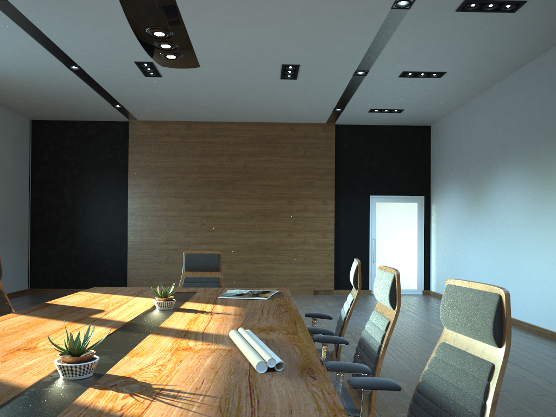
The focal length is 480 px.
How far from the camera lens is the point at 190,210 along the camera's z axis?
10.3 meters

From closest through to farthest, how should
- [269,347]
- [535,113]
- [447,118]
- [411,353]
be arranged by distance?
[269,347] < [411,353] < [535,113] < [447,118]

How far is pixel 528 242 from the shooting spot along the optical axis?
21.9ft

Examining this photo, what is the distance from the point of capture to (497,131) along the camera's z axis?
759 cm

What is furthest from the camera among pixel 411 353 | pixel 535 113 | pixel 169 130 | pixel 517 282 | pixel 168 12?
pixel 169 130

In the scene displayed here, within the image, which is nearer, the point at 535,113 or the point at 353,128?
the point at 535,113

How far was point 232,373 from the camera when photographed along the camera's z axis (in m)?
1.72

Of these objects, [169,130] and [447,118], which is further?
[169,130]

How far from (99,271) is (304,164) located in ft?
16.4

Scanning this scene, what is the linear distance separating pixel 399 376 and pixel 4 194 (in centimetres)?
830

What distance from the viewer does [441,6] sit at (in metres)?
5.07

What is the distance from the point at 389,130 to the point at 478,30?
491 cm

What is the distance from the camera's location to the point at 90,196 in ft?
33.9

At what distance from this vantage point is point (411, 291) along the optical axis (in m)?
10.5

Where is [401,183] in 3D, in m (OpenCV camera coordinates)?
(2.71, -1.04, 10.55)

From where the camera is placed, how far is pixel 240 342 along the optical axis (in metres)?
2.04

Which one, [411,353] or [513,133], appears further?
[513,133]

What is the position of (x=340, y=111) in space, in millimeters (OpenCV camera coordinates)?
(1218, -2334, 9420)

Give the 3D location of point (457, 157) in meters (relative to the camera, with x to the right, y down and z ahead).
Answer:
(3.41, -1.38, 9.11)

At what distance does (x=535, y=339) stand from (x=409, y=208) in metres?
4.88

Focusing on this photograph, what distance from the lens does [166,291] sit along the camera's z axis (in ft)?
10.7

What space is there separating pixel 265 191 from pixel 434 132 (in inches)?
152

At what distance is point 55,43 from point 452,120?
277 inches
